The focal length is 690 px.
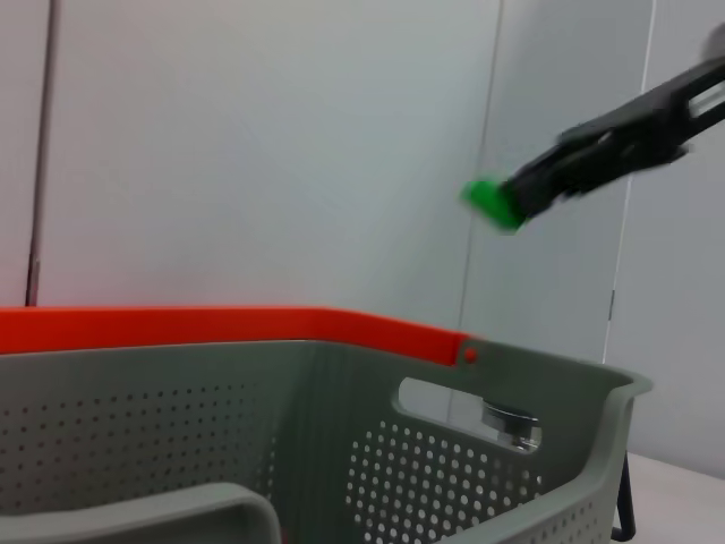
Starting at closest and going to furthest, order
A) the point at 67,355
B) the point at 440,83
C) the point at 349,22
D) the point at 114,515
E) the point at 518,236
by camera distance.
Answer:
the point at 114,515 < the point at 67,355 < the point at 349,22 < the point at 440,83 < the point at 518,236

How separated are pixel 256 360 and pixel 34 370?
148mm

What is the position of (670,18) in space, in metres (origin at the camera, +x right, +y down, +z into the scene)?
(0.408, -0.335, 0.903)

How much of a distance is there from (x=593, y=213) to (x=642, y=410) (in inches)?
11.01

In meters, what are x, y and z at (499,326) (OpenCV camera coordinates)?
(0.152, 0.053, 0.733)

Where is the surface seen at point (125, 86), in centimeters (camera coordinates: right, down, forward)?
(-13.6, -11.2, 41.0)

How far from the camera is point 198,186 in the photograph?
0.455 metres

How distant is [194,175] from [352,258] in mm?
161

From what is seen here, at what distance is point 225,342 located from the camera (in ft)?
1.509

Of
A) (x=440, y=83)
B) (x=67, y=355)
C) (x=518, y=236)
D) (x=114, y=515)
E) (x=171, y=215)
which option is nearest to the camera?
(x=114, y=515)

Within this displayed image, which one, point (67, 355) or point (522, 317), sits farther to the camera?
point (522, 317)

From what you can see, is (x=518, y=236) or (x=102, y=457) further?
(x=518, y=236)

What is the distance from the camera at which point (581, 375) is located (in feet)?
1.292

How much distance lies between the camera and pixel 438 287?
2.137ft

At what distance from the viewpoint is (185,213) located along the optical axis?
0.450 metres

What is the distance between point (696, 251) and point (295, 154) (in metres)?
0.617

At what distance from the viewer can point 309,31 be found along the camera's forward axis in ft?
1.641

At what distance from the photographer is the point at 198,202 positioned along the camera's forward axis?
45.6 cm

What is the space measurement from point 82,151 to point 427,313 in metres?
0.348

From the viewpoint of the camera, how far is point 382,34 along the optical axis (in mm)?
552

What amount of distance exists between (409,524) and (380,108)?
0.319 m

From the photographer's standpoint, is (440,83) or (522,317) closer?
(440,83)

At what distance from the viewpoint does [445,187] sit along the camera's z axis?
2.091ft
